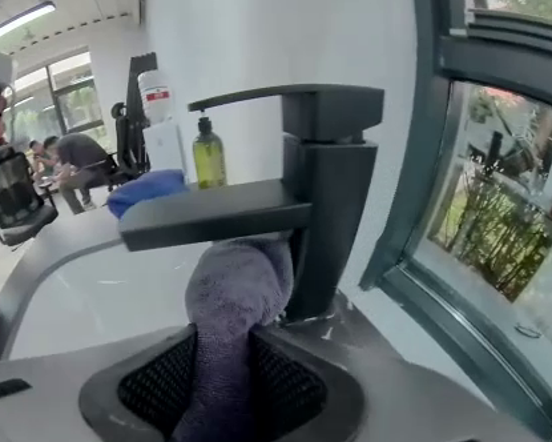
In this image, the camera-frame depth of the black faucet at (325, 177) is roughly 10.4 centimetres.
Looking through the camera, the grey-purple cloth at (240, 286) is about 10.1 centimetres away.
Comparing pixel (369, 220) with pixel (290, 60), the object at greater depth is pixel (369, 220).
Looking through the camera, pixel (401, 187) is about 43.1 centimetres away.
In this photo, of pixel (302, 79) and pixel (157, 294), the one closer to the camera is pixel (157, 294).
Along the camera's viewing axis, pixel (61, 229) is 27.8 centimetres out.
